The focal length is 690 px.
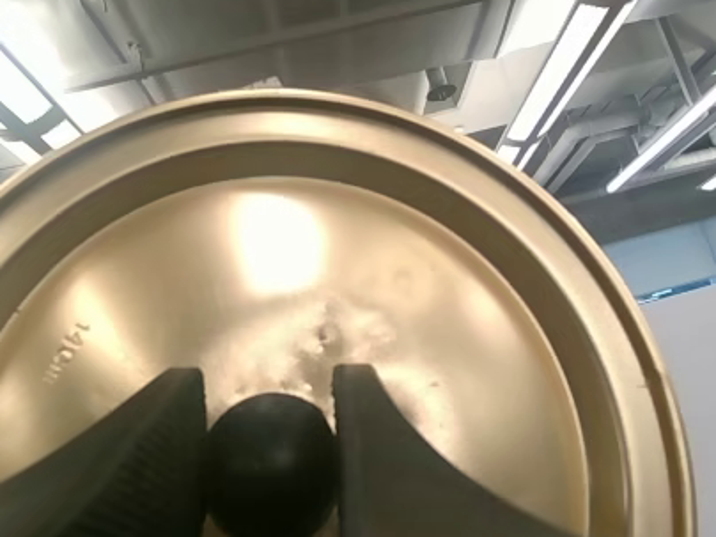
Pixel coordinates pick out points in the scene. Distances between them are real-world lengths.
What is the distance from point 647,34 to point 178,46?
2.60 m

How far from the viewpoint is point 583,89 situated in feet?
12.76

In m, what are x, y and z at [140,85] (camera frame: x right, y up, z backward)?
(-0.747, 0.629, -2.339)

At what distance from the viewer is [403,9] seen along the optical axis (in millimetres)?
2239

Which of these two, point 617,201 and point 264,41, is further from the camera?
point 617,201

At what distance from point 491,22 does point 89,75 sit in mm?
1415

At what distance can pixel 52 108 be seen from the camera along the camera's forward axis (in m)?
2.12

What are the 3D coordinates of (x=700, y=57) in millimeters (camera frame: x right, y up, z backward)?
(1937, 1193, -3835)

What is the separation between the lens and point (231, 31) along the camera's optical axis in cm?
217.0

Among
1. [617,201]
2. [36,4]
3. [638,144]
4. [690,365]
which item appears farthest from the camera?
[617,201]

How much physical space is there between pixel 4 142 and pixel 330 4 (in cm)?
113.9

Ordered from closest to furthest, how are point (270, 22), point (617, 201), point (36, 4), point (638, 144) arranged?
1. point (36, 4)
2. point (270, 22)
3. point (638, 144)
4. point (617, 201)

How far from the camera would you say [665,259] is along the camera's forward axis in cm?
511.8

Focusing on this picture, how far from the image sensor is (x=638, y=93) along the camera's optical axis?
13.697ft

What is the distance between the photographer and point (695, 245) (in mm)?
5123

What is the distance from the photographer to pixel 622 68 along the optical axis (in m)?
3.72

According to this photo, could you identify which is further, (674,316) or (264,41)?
(264,41)

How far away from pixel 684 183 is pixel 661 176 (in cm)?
37.4

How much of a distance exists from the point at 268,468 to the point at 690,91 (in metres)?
4.14

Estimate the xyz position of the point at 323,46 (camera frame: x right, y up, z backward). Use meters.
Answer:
(-0.121, 0.775, -2.378)

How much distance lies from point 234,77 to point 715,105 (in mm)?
2928

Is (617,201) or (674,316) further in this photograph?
(617,201)

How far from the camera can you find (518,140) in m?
3.31
